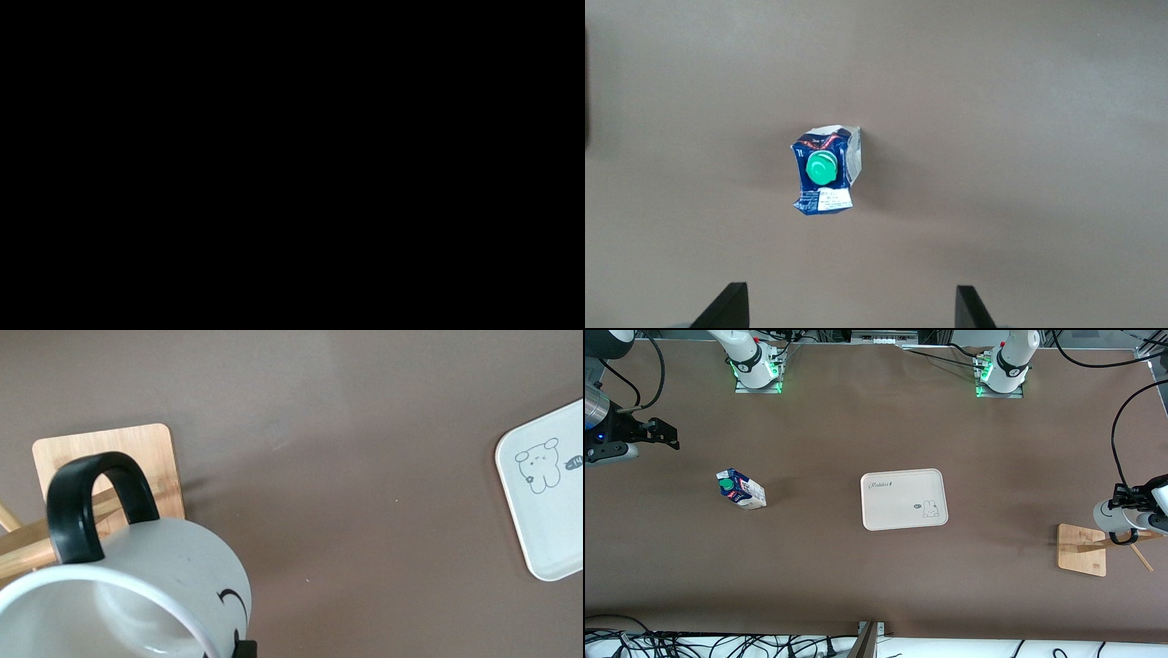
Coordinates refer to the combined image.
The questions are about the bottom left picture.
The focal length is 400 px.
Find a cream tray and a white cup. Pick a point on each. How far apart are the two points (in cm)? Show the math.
Cream tray: at (554, 520), depth ≈ 52.6 cm
White cup: at (156, 572), depth ≈ 13.0 cm
Gap across the image ≈ 42.9 cm
Depth gap = 52.6 - 13.0 = 39.6 cm
Total distance = √(gap across the image² + depth gap²) = √(42.9² + 39.6²) = 58.4 cm
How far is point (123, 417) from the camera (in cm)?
46.6
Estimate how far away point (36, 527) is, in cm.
25.9
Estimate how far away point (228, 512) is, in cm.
49.6
